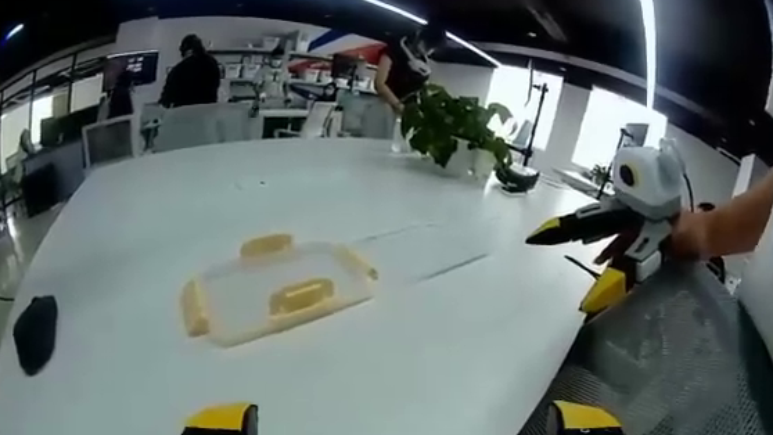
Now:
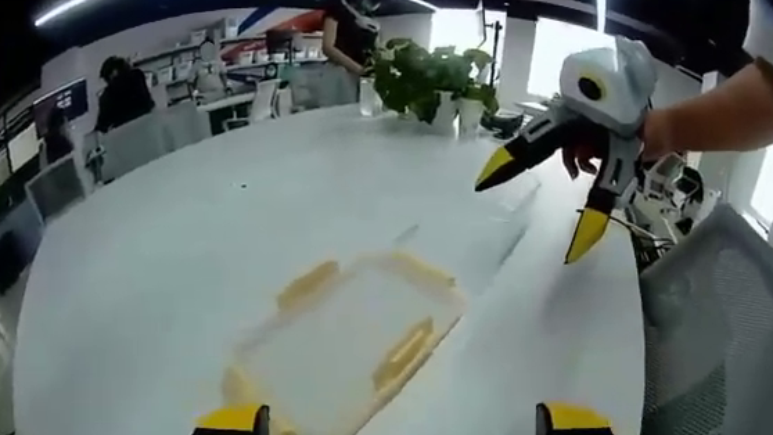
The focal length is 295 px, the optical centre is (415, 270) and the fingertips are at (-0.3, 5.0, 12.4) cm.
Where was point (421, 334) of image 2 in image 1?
[318, 288]
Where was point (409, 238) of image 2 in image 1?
[364, 243]
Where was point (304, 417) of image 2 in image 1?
[222, 323]
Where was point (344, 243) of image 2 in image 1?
[313, 234]
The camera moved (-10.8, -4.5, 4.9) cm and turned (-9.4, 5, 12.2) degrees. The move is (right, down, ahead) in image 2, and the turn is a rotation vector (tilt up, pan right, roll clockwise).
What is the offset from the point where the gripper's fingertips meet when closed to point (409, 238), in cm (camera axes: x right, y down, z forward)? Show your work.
Match in image 1: (364, 243)
Lens distortion: small
With the camera's turn undone = (364, 243) rotated by (9.4, -5, -12.2) degrees = (325, 207)
Disparity in x = 325 - 409 = -84 px
Pixels from centre = 325 - 415 = -90 px
Depth = (focal length * move right - pixels from centre * move ahead) / disparity = (295 * (-10.8) - (-90) * 4.9) / (-84) = (-3186 - (-441)) / (-84) = -2745 / (-84) = 32.7 cm
Right of the camera = (x - centre x) * depth / focal length = (409 - 415) * 32.7 / 295 = -0.7 cm
Down from the camera = (y - centre y) * depth / focal length = (238 - 270) * 32.7 / 295 = -3.5 cm
From the fingertips = (right, down, depth) - fingertips = (-0.7, -3.5, 32.7) - (-0.3, 5.0, 12.4) = (-0.4, -8.5, 20.3) cm
Would the fingertips close on that exact spot? no
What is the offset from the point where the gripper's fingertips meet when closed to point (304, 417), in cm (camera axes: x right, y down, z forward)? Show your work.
Match in image 1: (222, 323)
Lens distortion: too large to triangulate
Depth ≈ 15.9 cm
Right of the camera ≈ -7.0 cm
Down from the camera ≈ 9.3 cm
From the fingertips = (right, down, depth) - fingertips = (-7.0, 9.3, 15.9) - (-0.3, 5.0, 12.4) = (-6.7, 4.3, 3.5) cm
Would the fingertips close on that exact spot? no
